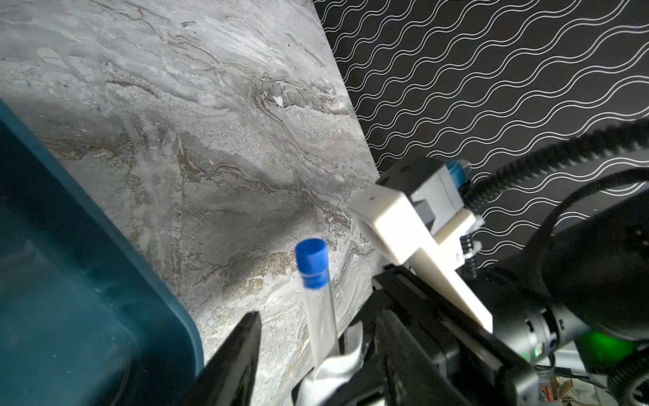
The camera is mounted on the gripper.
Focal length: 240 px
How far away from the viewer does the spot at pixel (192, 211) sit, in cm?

That's 22.9 cm.

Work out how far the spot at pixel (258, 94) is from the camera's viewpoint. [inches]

The camera is 13.4 in from the spot at pixel (258, 94).

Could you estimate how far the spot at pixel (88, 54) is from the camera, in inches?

Its depth is about 7.5 in.

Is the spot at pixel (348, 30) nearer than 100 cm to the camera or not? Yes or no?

yes

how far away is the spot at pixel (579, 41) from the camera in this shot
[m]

Maybe 0.419 m.

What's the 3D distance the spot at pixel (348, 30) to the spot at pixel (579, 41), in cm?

Somewhere around 47.1 cm.

